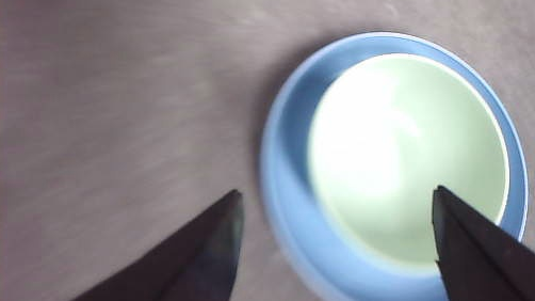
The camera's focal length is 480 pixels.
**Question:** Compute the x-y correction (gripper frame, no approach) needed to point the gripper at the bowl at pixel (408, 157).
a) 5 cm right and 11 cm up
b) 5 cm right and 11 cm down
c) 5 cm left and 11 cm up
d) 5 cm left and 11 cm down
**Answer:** b)

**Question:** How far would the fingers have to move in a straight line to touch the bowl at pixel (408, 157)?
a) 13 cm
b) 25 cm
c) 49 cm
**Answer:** b)

